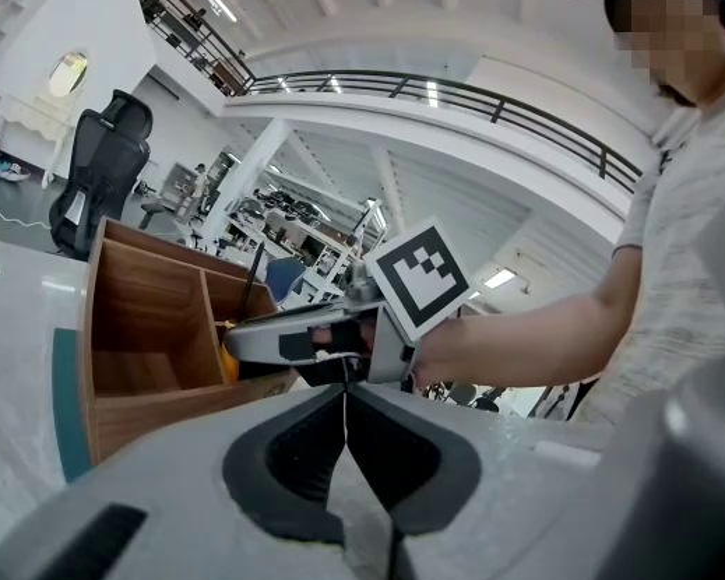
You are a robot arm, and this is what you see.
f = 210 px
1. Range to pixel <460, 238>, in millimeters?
3669
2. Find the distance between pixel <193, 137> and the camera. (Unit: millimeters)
3323
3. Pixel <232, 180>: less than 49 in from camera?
nope
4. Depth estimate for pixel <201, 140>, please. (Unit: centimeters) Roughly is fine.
353
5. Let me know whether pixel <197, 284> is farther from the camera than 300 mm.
nope
